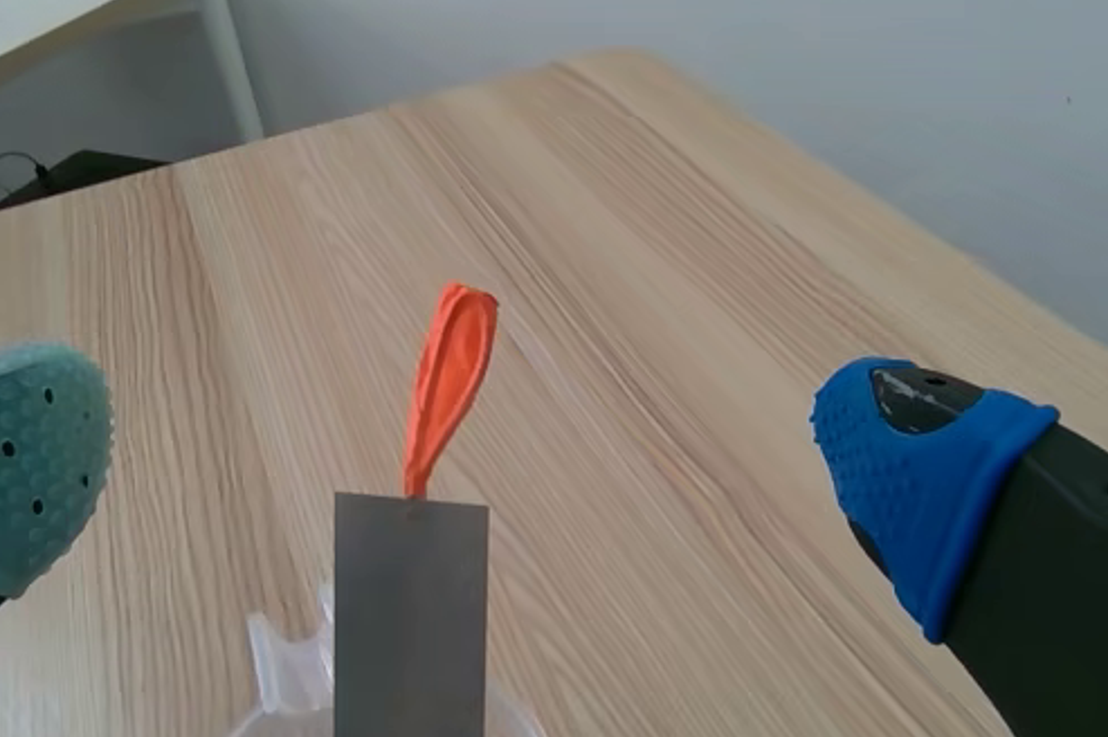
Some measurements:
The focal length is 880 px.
> length the orange tag at x=466, y=322 please
Give it in meters.
0.057m.
> How far from the camera would you say the orange tag at x=466, y=322 is in meters?
0.235m.
